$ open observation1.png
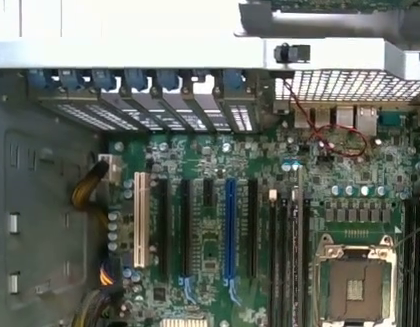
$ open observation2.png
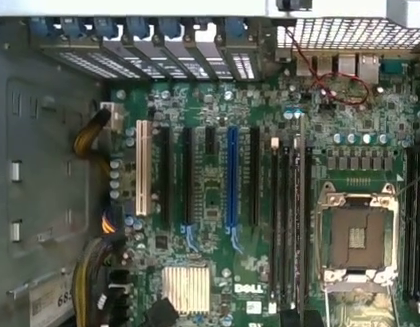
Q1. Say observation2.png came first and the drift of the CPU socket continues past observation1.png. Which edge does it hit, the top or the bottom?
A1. the bottom

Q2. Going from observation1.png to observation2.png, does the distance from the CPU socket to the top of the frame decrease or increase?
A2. decrease

